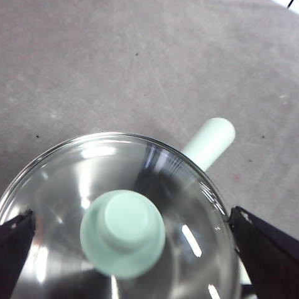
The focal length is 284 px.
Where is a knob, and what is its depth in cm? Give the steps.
Pixel: (123, 232)
Edge pixels: (92, 201), (152, 266)
Apparent size = √((152 - 92)² + (266 - 201)²) = 88 px
Real size ≈ 5.0 cm
Distance = focal length · real size / apparent size = 284 · 5.0 / 88 = 16.1 cm
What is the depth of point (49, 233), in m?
0.181
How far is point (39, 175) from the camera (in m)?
0.192
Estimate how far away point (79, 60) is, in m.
0.460
